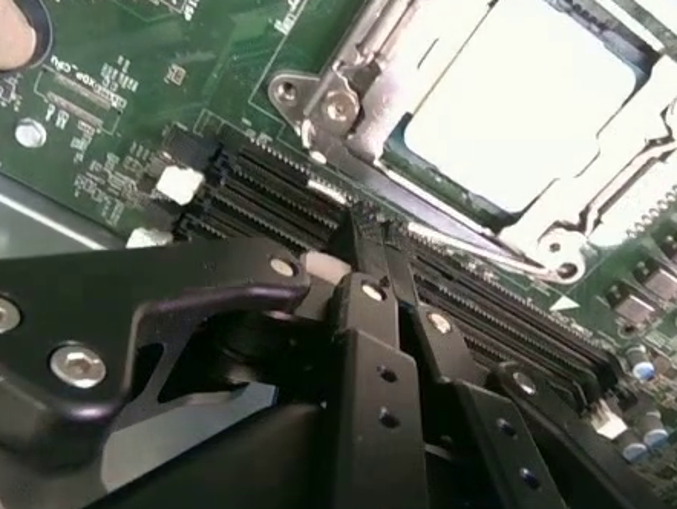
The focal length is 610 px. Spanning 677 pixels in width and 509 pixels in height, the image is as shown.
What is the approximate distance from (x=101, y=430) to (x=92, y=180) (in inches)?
4.55

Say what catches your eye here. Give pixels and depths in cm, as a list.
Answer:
- cpu cover [366,65]: 14.3 cm

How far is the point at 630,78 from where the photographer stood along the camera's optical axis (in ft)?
0.461

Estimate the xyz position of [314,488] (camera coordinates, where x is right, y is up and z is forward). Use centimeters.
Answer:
(-0.3, -2.8, 7.1)

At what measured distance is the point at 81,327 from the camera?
7.4 centimetres

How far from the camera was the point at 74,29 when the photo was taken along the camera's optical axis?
5.76 inches

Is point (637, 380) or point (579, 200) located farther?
point (637, 380)

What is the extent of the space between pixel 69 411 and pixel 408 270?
9.1cm

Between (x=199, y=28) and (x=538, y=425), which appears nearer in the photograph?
(x=538, y=425)

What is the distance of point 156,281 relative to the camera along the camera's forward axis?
89 mm

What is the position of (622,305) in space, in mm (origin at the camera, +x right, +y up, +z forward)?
(81, -15, 175)

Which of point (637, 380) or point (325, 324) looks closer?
point (325, 324)

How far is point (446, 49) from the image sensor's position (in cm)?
14.0

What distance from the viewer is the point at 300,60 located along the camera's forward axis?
14.9 cm

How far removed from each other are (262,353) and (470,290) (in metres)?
0.089

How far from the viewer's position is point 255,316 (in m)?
0.104

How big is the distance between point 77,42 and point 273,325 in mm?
92

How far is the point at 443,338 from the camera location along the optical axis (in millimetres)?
121
